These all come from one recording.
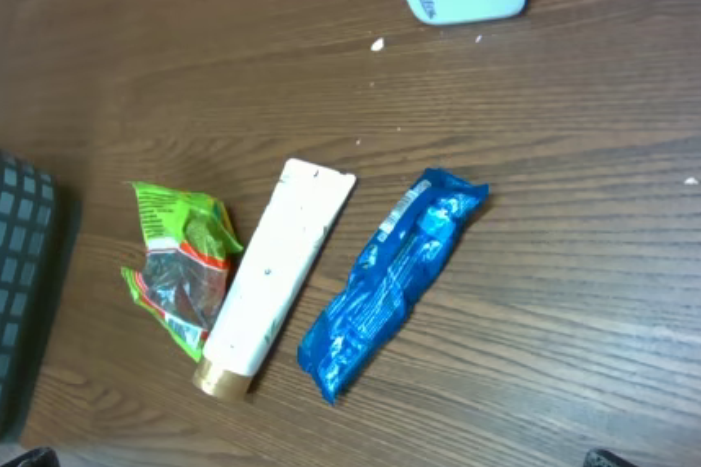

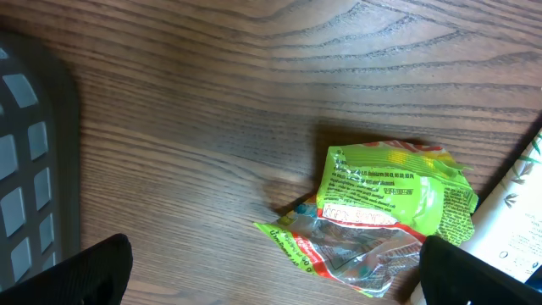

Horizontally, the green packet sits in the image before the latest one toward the left.
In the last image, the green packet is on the right.
